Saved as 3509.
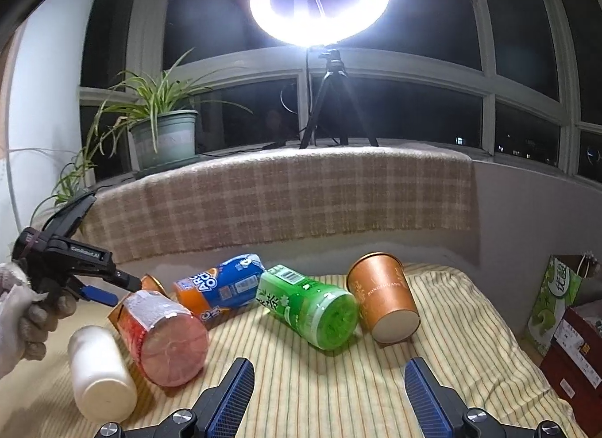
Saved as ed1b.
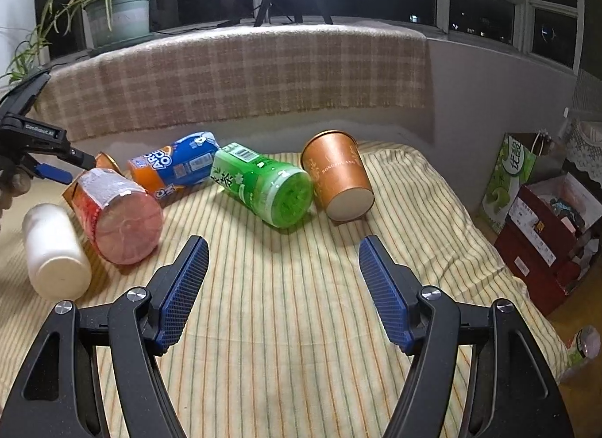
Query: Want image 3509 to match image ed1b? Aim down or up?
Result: Down
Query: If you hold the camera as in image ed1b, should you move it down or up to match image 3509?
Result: Up
